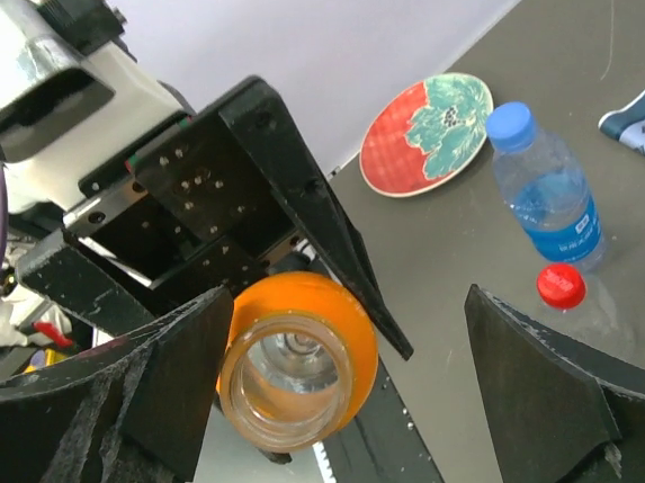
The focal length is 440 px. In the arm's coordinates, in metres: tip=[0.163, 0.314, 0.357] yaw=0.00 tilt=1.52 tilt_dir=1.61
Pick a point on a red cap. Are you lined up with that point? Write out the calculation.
Red cap: at (561, 286)
Going straight down, the gripper lands at: (365, 308)
Offset right in the picture ~ 0.048 m
Offset up in the picture ~ 0.076 m
Picture right, in the arm's axes = (cos(yaw), sin(yaw)) = (cos(0.00), sin(0.00)) = (1.000, 0.000)
Picture up, in the arm's axes = (-sin(yaw), cos(yaw)) = (0.000, 1.000)
Move = offset right * picture right + offset up * picture up = 0.048 * (1.000, 0.000) + 0.076 * (0.000, 1.000) = (0.048, 0.076) m
Target = tip + move = (0.163, 0.314) + (0.048, 0.076) = (0.211, 0.390) m
Length of the move = sqrt(0.048**2 + 0.076**2) = 0.090 m
Lined up (within 0.02 m)? 0.090 >= 0.02, so no
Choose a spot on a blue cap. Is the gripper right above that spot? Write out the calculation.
Blue cap: at (513, 127)
Going straight down, the gripper lands at: (365, 308)
Offset right in the picture ~ 0.055 m
Offset up in the picture ~ 0.167 m
Picture right, in the arm's axes = (cos(yaw), sin(yaw)) = (cos(0.00), sin(0.00)) = (1.000, 0.000)
Picture up, in the arm's axes = (-sin(yaw), cos(yaw)) = (0.000, 1.000)
Move = offset right * picture right + offset up * picture up = 0.055 * (1.000, 0.000) + 0.167 * (0.000, 1.000) = (0.055, 0.167) m
Target = tip + move = (0.163, 0.314) + (0.055, 0.167) = (0.218, 0.481) m
Length of the move = sqrt(0.055**2 + 0.167**2) = 0.176 m
Lined up (within 0.02 m)? 0.176 >= 0.02, so no
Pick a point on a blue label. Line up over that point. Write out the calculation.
Blue label: at (567, 238)
Going straight down, the gripper lands at: (365, 308)
Offset right in the picture ~ 0.059 m
Offset up in the picture ~ 0.153 m
Picture right, in the arm's axes = (cos(yaw), sin(yaw)) = (cos(0.00), sin(0.00)) = (1.000, 0.000)
Picture up, in the arm's axes = (-sin(yaw), cos(yaw)) = (0.000, 1.000)
Move = offset right * picture right + offset up * picture up = 0.059 * (1.000, 0.000) + 0.153 * (0.000, 1.000) = (0.059, 0.153) m
Target = tip + move = (0.163, 0.314) + (0.059, 0.153) = (0.222, 0.467) m
Length of the move = sqrt(0.059**2 + 0.153**2) = 0.164 m
Lined up to begin with (within 0.02 m)? 0.164 >= 0.02, so no
